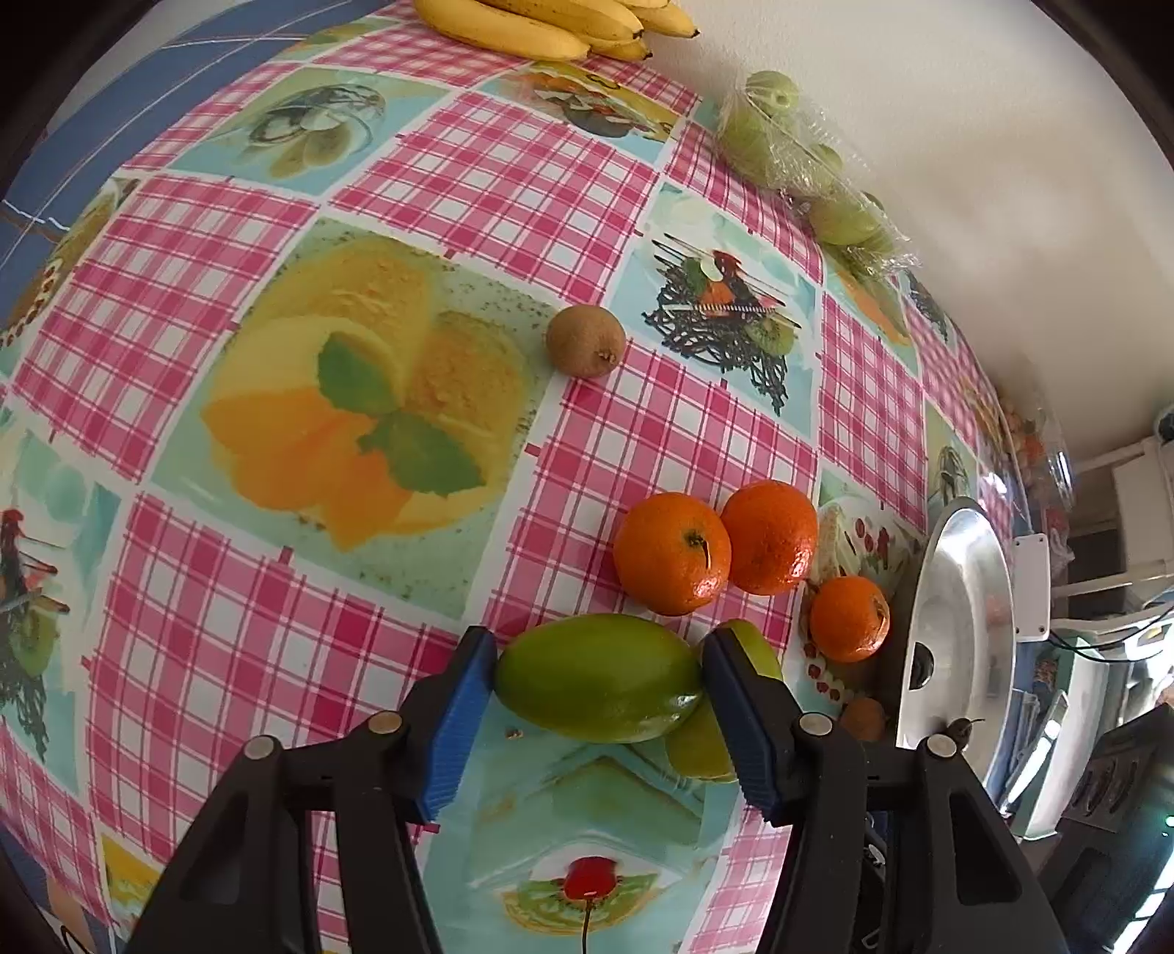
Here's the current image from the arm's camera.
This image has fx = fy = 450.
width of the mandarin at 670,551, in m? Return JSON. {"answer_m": 0.035}
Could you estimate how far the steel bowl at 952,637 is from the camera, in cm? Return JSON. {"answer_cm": 23.8}
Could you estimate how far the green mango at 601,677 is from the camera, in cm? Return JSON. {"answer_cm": 10.4}
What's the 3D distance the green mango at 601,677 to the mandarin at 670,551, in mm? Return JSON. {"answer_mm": 40}
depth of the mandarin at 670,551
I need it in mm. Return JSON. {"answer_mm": 124}
